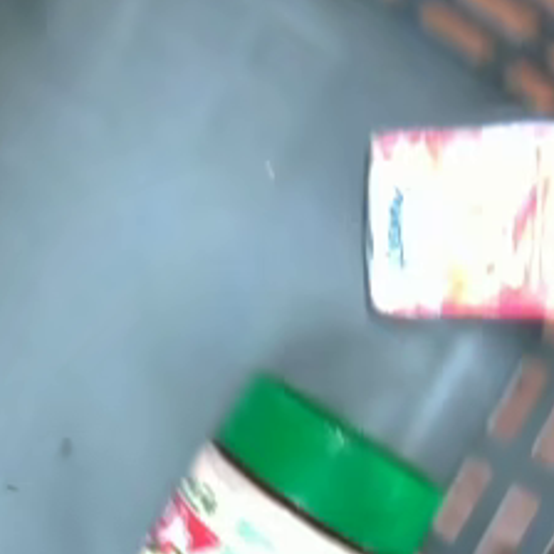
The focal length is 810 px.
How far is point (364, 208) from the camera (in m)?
0.275
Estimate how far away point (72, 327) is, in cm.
26.3
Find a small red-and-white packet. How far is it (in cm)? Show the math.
Pixel: (498, 199)
Endpoints: (499, 124), (499, 317)
Span in the image = 317 - 124 = 193 px
True span ~ 5.7 cm
Depth = focal length * true span / span in the image = 810 * 5.7 / 193 = 23.9 cm
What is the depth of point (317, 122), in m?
0.273
